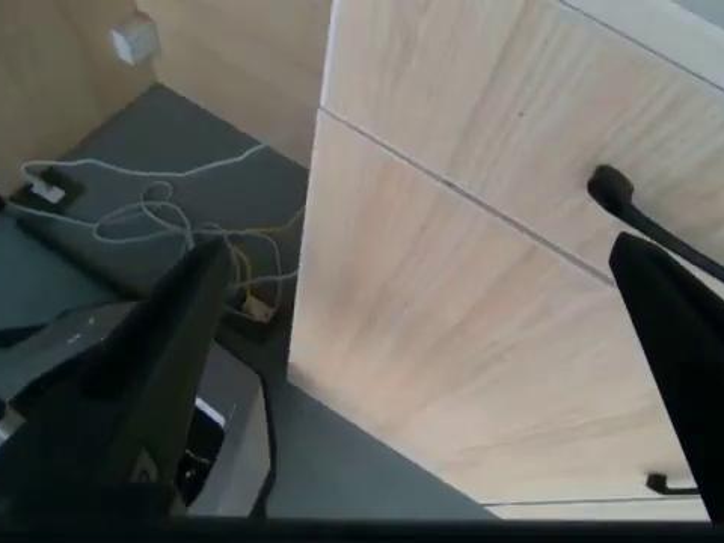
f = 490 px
| real distance the spot at [679, 199] to the spot at [15, 296] | 126 centimeters |
| nearer of the spot at [389, 73] and the spot at [110, 184] | The spot at [389, 73] |
| viewer distance to the spot at [679, 199] | 25 centimeters |
| lens-to-spot at [567, 77] distance | 23 centimeters |
| dist the spot at [110, 184] to the spot at [435, 24] | 116 centimeters |
| nearer item, the spot at [15, 296] vs the spot at [435, 24] | The spot at [435, 24] |
| range to the spot at [266, 305] | 114 centimeters |
| distance the spot at [567, 77] to the spot at [266, 305] | 98 centimeters |
